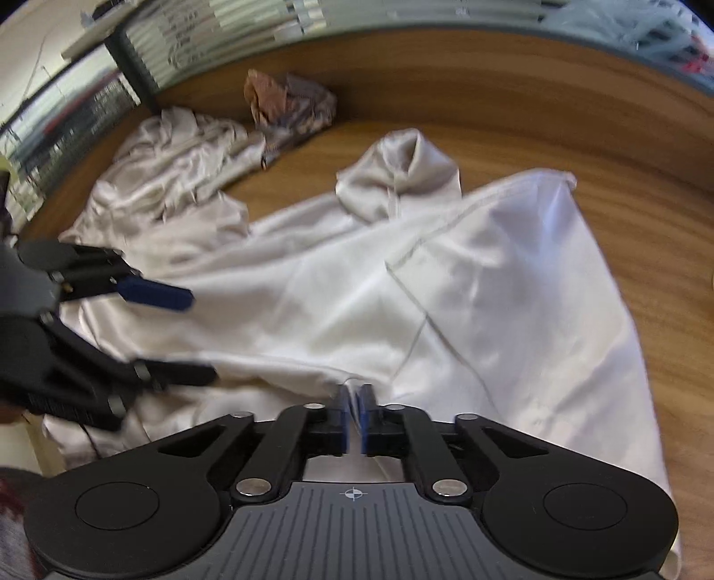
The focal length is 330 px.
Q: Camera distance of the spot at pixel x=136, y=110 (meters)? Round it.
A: 0.54 meters
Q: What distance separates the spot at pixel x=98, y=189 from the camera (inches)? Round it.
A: 19 inches
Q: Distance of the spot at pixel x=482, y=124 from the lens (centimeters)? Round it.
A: 36 centimeters
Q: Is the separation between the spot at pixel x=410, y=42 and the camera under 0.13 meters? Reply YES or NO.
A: NO
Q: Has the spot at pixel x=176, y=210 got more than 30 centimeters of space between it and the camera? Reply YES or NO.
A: YES
